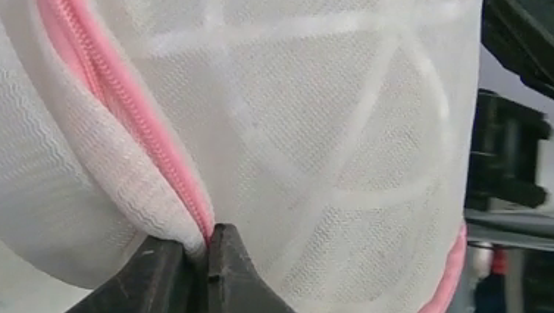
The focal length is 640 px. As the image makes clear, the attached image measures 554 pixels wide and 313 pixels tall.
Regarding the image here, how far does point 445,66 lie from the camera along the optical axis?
173mm

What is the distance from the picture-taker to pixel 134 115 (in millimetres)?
131

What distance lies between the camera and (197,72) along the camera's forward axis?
141 mm

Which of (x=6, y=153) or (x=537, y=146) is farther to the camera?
(x=537, y=146)

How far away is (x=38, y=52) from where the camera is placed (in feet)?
0.398

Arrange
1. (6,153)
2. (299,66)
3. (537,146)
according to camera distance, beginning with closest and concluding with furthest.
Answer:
1. (6,153)
2. (299,66)
3. (537,146)

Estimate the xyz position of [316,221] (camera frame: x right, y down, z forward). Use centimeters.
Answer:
(1.0, 1.6, 16.1)

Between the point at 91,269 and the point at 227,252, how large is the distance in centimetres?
3.5

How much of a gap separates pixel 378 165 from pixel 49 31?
8.8cm

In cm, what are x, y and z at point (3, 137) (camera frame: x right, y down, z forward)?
(-5.4, -0.4, 12.2)

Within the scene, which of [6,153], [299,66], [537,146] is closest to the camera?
[6,153]

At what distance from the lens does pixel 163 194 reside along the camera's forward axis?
12.7 cm

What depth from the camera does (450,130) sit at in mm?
177

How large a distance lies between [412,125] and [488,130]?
0.266 m

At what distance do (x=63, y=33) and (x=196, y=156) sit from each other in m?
0.040

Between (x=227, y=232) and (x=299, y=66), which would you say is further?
(x=299, y=66)

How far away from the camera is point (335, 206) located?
162 millimetres

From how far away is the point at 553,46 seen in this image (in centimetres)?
21.0

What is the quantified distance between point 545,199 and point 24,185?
0.385m

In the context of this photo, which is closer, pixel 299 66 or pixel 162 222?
pixel 162 222

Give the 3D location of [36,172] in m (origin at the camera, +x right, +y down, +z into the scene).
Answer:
(-0.048, 0.003, 0.124)

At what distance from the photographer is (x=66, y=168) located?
12.2cm
